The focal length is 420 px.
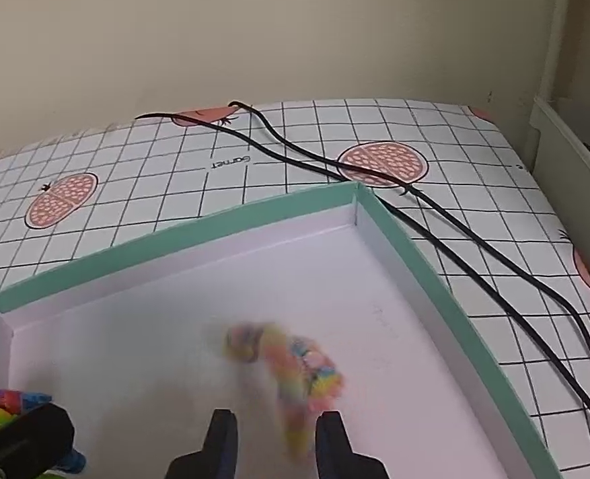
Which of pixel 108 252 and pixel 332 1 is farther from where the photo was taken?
pixel 332 1

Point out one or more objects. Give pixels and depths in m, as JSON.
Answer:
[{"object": "box", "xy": [426, 277], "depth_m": 0.189}, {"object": "pastel fuzzy scrunchie", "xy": [288, 371], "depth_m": 0.180}]

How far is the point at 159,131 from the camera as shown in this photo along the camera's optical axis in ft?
1.200

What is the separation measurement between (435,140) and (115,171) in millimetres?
267

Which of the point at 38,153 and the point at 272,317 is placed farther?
the point at 38,153

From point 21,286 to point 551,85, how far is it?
512mm

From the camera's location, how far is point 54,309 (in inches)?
8.19

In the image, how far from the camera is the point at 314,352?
18.7 cm

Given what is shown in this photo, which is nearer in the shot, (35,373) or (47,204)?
(35,373)

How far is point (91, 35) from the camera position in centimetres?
35.9

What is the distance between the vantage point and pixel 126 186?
1.000 feet

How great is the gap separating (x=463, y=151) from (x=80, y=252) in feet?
0.987

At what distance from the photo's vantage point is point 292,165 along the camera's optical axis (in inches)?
12.05

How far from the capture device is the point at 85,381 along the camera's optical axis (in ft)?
0.588

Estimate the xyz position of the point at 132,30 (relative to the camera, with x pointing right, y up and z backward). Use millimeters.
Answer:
(-158, 221, -363)

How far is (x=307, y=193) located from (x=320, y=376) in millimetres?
102

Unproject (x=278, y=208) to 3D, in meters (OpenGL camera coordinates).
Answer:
(-0.009, 0.017, -0.231)

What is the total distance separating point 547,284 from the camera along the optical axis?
0.215 meters
